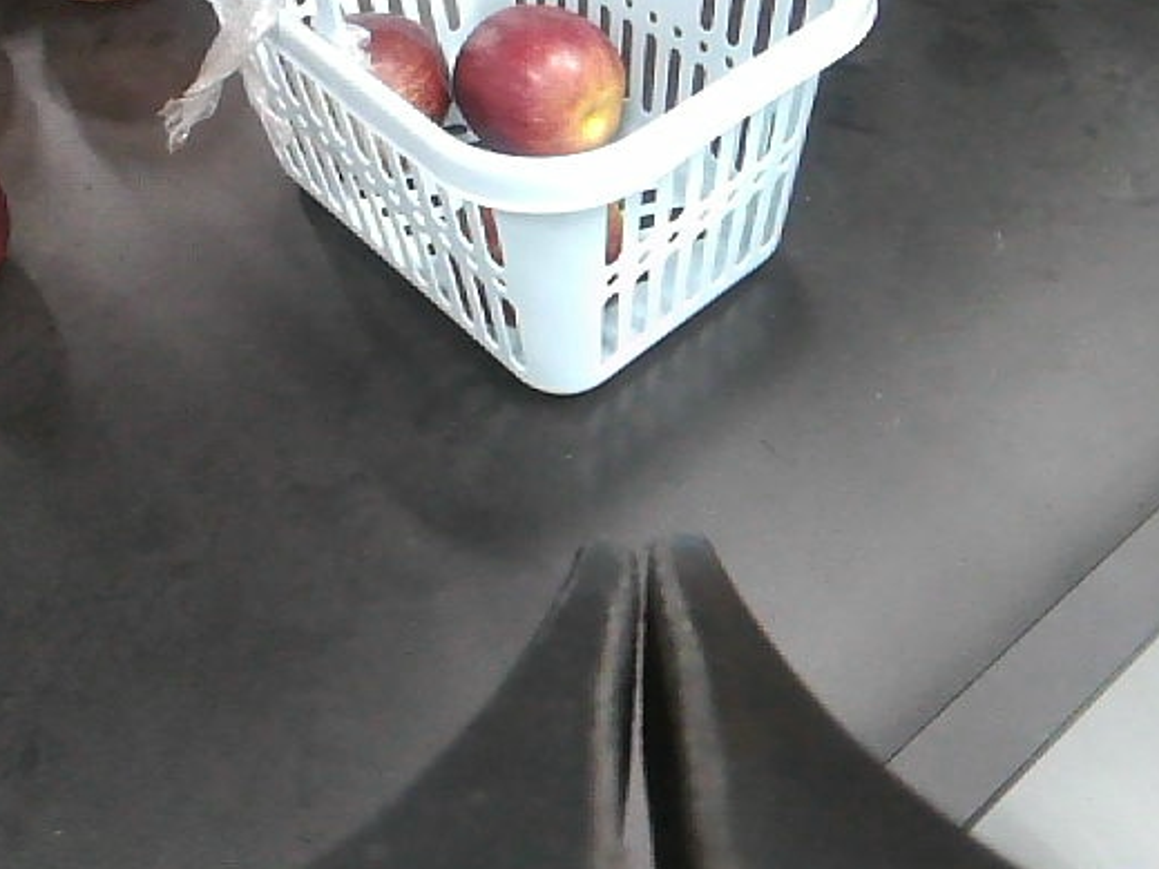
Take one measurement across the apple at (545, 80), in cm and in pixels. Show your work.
True size ≈ 8.1 cm
Edges: (454, 80), (626, 80)
Size in pixels = 626 − 454 = 172 px
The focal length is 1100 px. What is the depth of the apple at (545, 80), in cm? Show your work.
Distance = focal length × true size ÷ size in pixels = 1100 × 8.1 ÷ 172 = 51.8 cm
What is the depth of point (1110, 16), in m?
0.643
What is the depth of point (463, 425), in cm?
45.6
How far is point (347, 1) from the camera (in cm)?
53.8
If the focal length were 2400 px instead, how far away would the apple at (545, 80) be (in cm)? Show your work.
Distance = focal length × true size ÷ size in pixels = 2400 × 8.1 ÷ 172 = 113.0 cm
